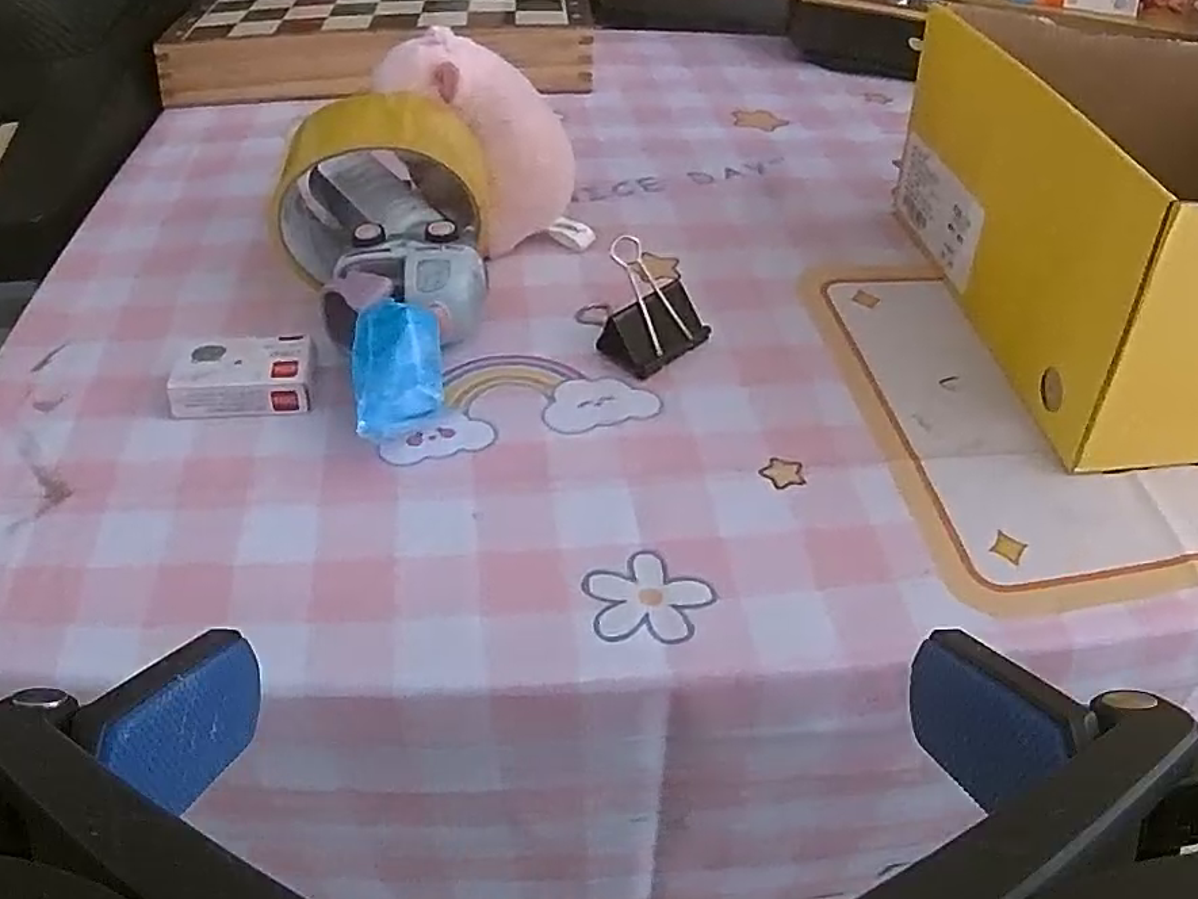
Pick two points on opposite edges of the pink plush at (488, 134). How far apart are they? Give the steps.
Physical size ≈ 11.0 cm
Opposite edges: (419, 33), (553, 229)
Size in pixels = sqrt((553 - 419)^2 + (229 - 33)^2) = 237 px
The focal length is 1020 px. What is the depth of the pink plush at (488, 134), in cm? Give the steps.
Distance from the camera = focal length * physical size / size in pixels = 1020 * 11.0 / 237 = 47.3 cm
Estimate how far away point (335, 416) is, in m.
0.371
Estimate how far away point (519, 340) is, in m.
0.414
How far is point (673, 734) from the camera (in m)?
0.296
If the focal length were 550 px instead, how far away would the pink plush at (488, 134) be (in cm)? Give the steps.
Distance from the camera = focal length * physical size / size in pixels = 550 * 11.0 / 237 = 25.5 cm
